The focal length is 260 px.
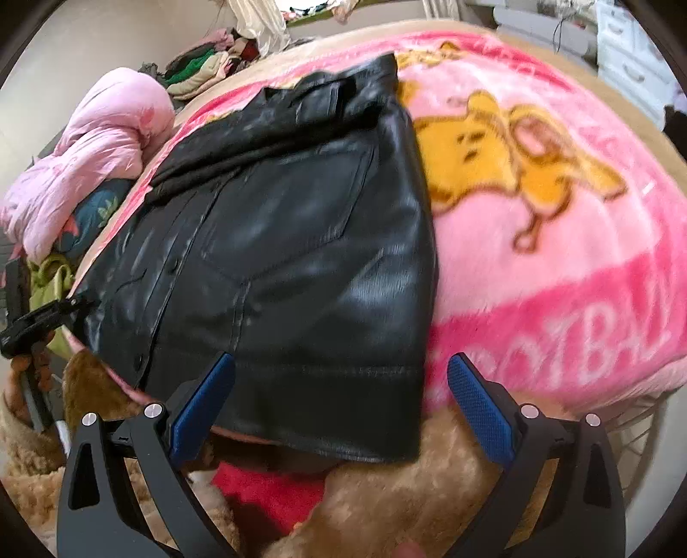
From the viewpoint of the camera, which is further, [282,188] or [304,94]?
[304,94]

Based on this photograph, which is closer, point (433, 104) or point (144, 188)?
point (433, 104)

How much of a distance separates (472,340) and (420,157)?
0.131m

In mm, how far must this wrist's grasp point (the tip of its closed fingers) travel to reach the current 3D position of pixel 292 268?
57

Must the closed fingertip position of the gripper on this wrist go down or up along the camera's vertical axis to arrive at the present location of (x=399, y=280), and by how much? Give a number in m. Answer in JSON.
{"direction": "up", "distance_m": 0.037}

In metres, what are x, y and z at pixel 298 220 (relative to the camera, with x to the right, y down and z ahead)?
(-0.030, -0.042, 0.175)

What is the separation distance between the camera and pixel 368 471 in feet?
0.327

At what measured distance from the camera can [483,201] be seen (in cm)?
13.6

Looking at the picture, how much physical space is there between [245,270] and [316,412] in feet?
0.335

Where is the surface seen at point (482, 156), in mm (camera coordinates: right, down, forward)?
(101, -91, 154)

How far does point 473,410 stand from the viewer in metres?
0.081

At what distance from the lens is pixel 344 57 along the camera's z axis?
0.515 meters

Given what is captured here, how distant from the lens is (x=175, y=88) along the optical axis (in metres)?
1.370

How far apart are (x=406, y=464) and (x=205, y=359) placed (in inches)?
5.14

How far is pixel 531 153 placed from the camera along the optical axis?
6.04 inches

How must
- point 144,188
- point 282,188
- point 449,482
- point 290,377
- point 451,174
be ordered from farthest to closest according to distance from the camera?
point 144,188
point 282,188
point 451,174
point 290,377
point 449,482

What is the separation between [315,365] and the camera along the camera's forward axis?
0.117 metres

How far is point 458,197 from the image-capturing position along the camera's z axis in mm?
149

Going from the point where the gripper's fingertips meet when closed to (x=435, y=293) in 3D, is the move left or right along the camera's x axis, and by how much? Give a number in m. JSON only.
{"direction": "right", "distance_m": 0.045}

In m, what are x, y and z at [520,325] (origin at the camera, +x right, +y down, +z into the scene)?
(0.087, 0.021, 0.106)

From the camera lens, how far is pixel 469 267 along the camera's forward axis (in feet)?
0.412

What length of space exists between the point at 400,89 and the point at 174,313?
384 mm

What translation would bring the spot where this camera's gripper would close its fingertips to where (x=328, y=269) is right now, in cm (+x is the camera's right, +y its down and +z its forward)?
(-0.8, -4.3, 1.0)

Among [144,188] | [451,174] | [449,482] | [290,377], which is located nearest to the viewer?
[449,482]

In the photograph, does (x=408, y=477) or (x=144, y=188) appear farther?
(x=144, y=188)

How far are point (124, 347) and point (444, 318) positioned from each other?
27.1 centimetres

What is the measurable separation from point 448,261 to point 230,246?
0.154 meters
